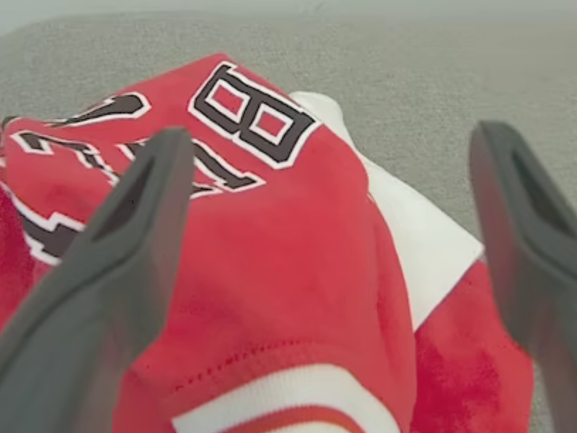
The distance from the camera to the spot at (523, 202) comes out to ninety millimetres.
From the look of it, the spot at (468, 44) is four hundred sixty-two millimetres from the camera.
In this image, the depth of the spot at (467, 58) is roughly four hundred fifty-one millimetres.
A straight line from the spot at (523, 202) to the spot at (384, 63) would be three hundred forty-seven millimetres long.
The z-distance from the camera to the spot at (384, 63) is four hundred twenty-three millimetres.
